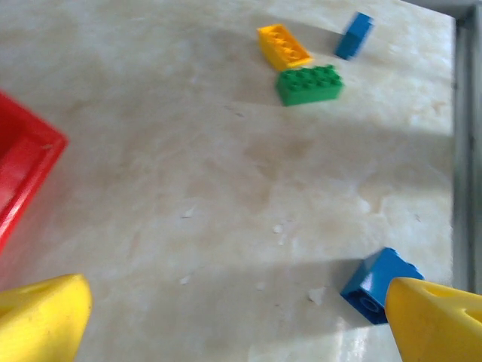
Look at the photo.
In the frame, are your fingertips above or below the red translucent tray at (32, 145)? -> Below
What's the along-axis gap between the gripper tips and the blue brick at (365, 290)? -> 73 millimetres
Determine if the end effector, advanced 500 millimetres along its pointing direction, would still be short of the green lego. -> No
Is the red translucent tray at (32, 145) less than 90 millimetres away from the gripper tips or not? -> No
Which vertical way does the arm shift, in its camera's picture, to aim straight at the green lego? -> Up
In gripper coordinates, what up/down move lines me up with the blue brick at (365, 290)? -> Down by 75 millimetres
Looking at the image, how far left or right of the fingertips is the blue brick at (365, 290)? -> Right by 83 millimetres
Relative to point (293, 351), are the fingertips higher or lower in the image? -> Higher
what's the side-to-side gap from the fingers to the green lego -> Right by 64 millimetres
